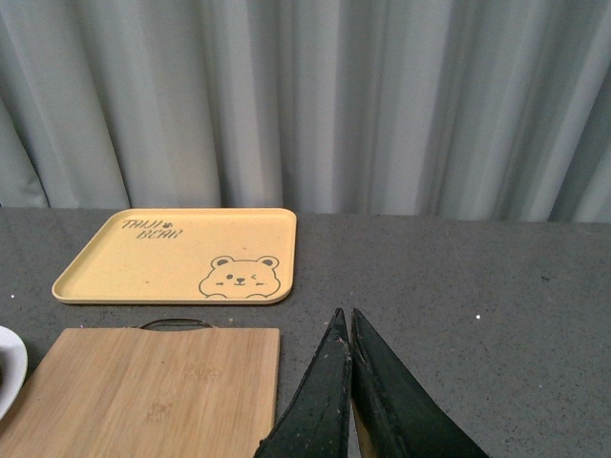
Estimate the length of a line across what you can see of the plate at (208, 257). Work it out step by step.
Real size ≈ 31.3 cm
Opposite edges: (77, 256), (293, 256)
Size in the image = 293 - 77 = 216 px
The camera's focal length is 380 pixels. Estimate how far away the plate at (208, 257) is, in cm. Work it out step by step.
Distance = focal length × real size / size in the image = 380 × 31.3 / 216 = 55.1 cm
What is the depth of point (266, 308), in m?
0.47
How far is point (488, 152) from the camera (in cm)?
60.4
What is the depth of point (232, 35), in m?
0.53
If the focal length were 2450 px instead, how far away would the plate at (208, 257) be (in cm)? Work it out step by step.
Distance = focal length × real size / size in the image = 2450 × 31.3 / 216 = 355.0 cm
